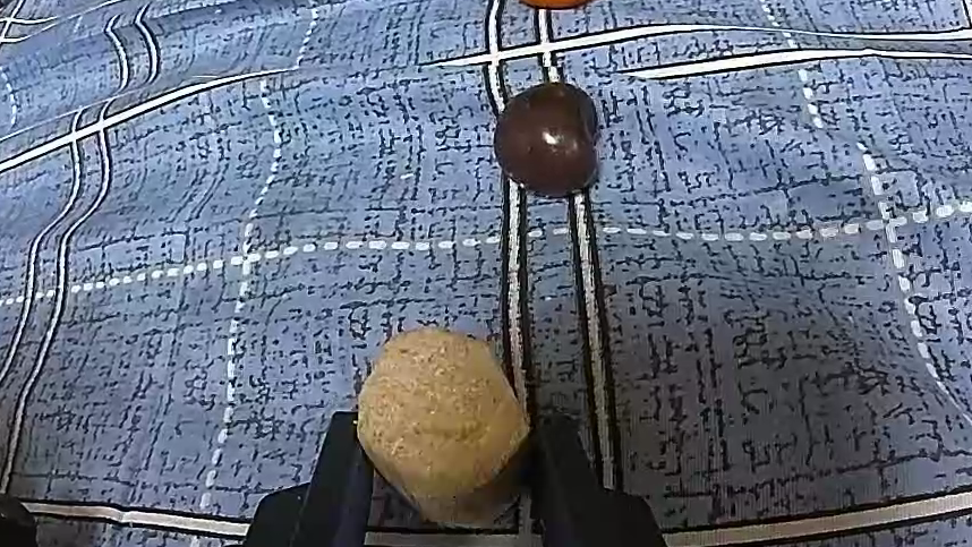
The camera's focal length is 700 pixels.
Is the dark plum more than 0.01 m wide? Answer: Yes
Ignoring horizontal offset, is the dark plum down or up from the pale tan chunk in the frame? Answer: up
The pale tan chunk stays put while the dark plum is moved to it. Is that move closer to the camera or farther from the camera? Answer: closer
